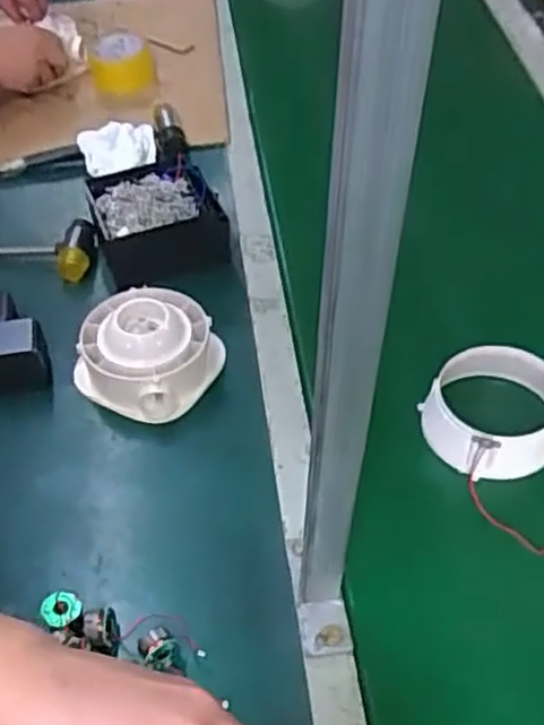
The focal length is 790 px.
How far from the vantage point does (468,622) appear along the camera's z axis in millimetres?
757

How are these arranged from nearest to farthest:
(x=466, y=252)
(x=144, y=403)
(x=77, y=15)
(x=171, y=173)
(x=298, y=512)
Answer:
1. (x=298, y=512)
2. (x=144, y=403)
3. (x=171, y=173)
4. (x=466, y=252)
5. (x=77, y=15)

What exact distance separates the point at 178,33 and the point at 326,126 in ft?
1.638

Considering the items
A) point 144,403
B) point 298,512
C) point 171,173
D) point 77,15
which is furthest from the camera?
point 77,15

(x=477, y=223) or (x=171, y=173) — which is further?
(x=477, y=223)

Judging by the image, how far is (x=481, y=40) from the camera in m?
1.319

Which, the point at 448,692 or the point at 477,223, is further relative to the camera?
the point at 477,223

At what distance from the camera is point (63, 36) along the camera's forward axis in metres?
1.182

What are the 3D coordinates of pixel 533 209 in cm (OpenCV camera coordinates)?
(32.8, -18.6, 106.6)

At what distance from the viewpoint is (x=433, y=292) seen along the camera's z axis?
108.3 cm

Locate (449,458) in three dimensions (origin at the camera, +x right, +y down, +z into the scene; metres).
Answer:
(0.166, 0.093, 0.751)

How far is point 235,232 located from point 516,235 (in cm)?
36.0

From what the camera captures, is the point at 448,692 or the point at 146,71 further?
the point at 146,71

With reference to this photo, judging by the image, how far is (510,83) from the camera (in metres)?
1.230

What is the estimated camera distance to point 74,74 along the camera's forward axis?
119.7 cm

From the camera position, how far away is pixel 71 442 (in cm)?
76.7

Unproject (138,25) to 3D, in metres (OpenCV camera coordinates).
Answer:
(-0.205, -0.499, 1.272)

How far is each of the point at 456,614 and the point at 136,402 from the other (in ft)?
1.234

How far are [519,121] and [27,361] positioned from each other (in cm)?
75.7

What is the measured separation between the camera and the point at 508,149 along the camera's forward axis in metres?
1.149

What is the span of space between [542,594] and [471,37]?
92.8 centimetres

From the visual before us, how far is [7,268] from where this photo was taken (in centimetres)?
92.3

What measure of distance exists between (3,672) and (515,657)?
567 mm
